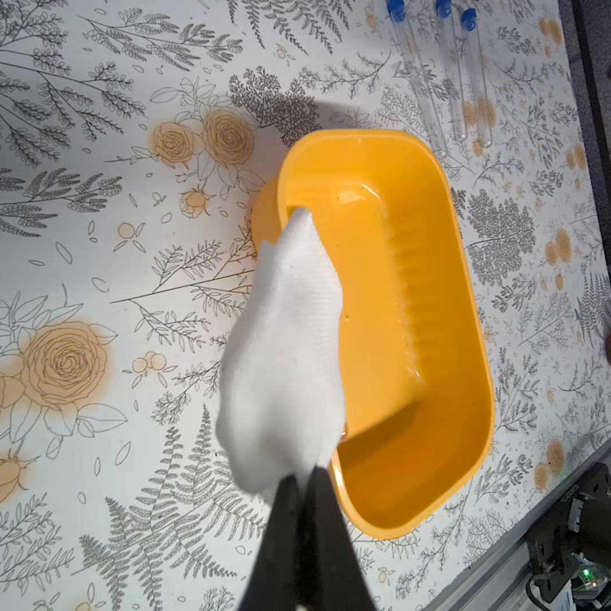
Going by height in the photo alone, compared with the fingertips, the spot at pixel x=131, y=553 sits lower.
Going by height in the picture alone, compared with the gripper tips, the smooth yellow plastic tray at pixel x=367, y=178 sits higher.
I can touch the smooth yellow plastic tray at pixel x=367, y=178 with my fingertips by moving 6.1 centimeters to the right, 0.1 centimeters up and 27.3 centimeters forward.
